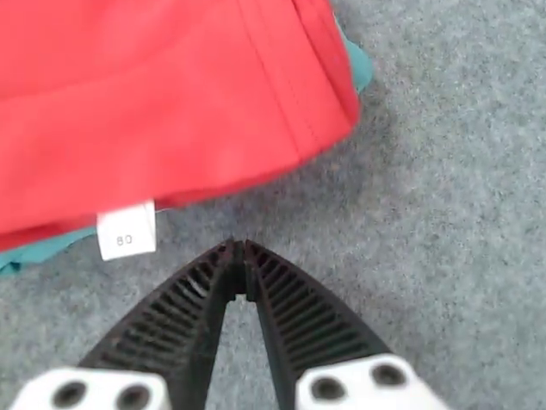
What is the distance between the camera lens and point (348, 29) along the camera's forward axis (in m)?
0.193

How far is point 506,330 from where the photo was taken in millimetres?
169

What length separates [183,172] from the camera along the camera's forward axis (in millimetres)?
130

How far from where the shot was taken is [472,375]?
16.4 cm

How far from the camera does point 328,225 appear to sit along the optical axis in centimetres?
17.0

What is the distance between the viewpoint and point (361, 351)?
0.086 metres

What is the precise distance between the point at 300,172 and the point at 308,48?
5.7cm

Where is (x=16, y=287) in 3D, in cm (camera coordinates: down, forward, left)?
(3.1, 14.9, 9.8)

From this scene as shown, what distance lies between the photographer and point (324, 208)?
17.1 cm

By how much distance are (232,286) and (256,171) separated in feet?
0.125

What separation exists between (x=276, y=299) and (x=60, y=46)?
123mm

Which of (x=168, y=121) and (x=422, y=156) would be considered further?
(x=422, y=156)

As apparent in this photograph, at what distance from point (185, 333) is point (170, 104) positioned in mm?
82

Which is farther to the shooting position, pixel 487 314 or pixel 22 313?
pixel 487 314

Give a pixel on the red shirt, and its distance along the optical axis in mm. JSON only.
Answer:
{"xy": [152, 101], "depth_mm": 137}

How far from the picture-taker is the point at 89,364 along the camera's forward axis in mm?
80

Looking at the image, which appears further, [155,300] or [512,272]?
[512,272]

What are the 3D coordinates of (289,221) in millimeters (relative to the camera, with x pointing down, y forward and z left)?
(7, 168, -7)
